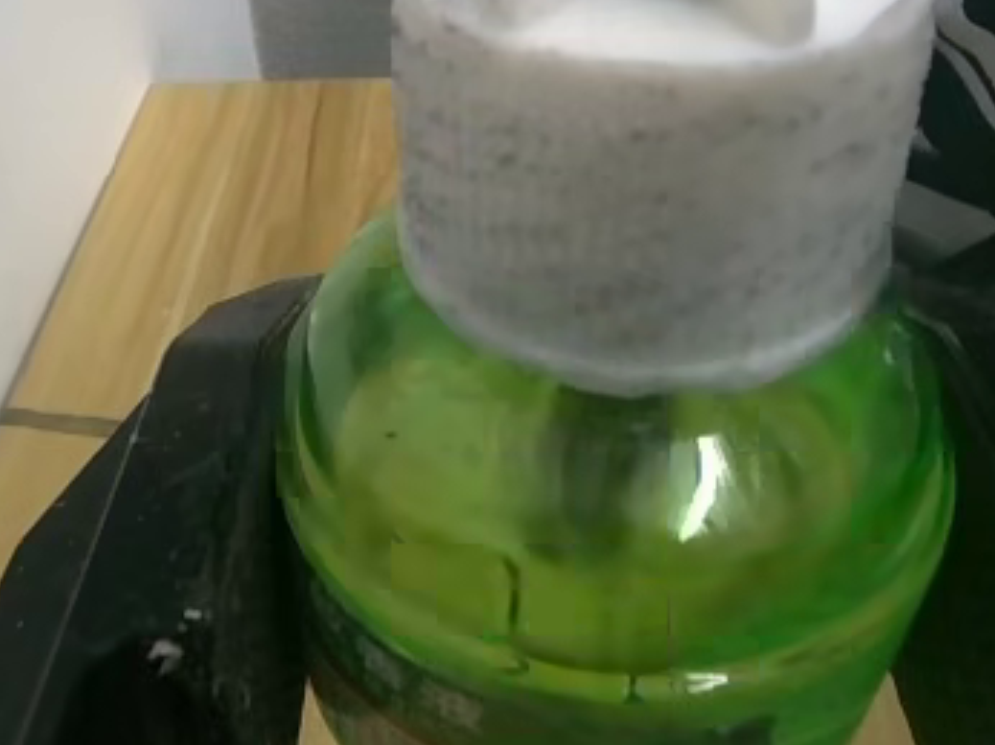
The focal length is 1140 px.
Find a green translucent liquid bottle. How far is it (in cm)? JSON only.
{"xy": [608, 622], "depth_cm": 5.8}
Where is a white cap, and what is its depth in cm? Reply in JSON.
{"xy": [677, 179], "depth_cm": 5.1}
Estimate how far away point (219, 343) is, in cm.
7.4
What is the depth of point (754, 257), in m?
0.05
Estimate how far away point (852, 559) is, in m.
0.06
